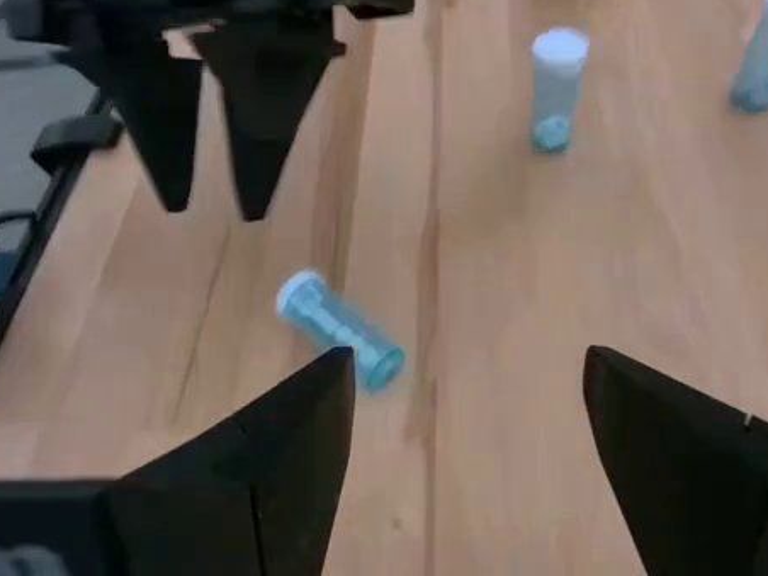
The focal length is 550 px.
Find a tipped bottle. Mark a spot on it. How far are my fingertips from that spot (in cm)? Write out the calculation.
Where the fingertips would meet: pixel (468, 367), depth ≈ 10.9 cm
Tipped bottle: pixel (340, 332), depth ≈ 24.2 cm
Forward = object depth − fingertip depth = 24.2 − 10.9 = 13.3 cm
Right of the fingertips ≈ -4.3 cm
Down from the fingertips ≈ 0.7 cm
Total distance = √(forward² + right² + down²) = √(13.3² + (-4.3)² + 0.7²) = 14.0 cm
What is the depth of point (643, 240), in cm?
26.8
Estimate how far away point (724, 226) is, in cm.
26.7
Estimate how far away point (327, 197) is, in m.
0.31
